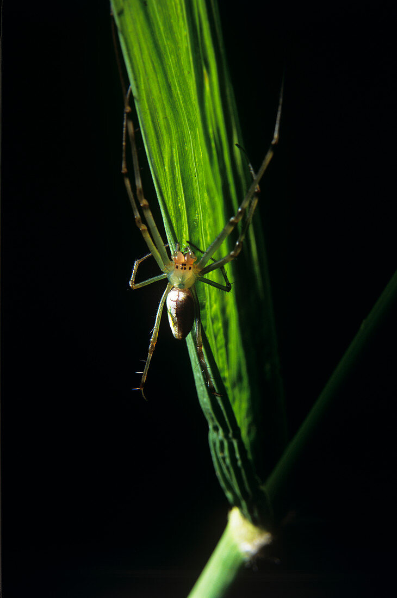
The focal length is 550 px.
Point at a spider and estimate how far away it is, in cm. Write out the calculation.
Position in the image: (184, 257)
Endpoints: (143, 396), (282, 87)
Apparent size = √((282 − 143)² + (396 − 87)²) = 339 px
Actual size ≈ 2.9 cm
Distance = focal length × actual size / apparent size = 550 × 2.9 / 339 = 4.7 cm
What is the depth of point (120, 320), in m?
0.064
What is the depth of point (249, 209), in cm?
4.2
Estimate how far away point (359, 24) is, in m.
0.048
